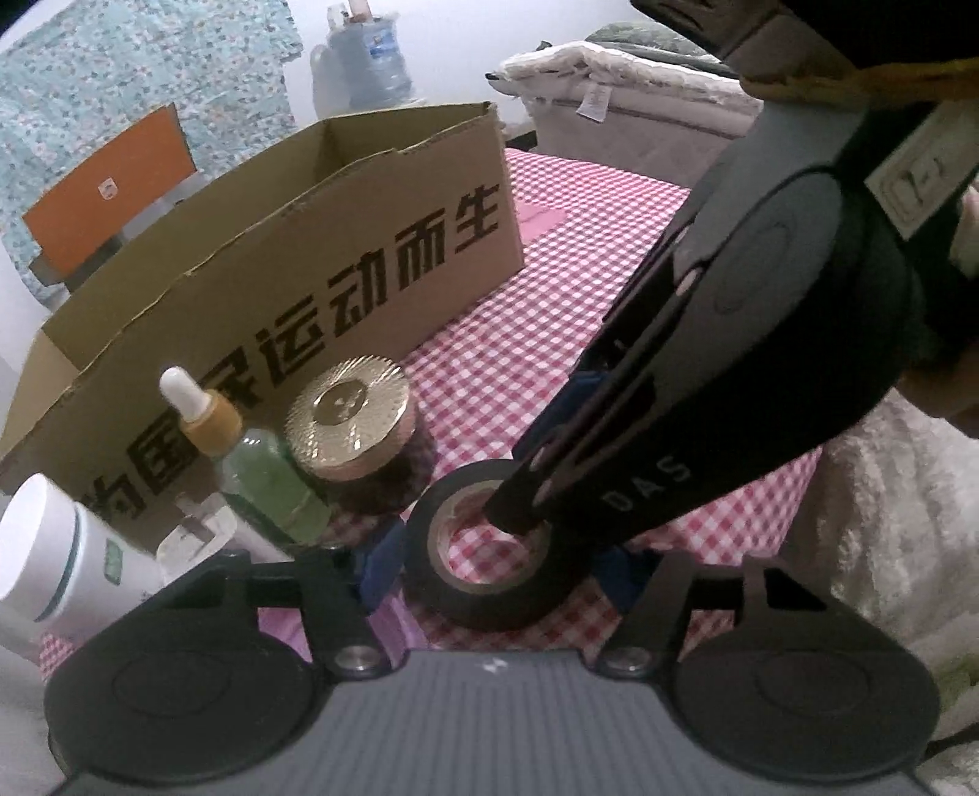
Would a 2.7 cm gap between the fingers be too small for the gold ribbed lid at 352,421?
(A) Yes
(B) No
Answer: A
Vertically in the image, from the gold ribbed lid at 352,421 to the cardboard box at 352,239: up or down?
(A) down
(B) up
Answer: B
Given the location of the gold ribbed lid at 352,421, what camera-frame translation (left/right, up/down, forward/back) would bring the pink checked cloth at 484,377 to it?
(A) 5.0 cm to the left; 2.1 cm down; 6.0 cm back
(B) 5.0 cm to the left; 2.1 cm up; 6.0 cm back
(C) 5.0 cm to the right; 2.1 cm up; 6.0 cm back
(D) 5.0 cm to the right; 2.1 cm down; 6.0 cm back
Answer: A
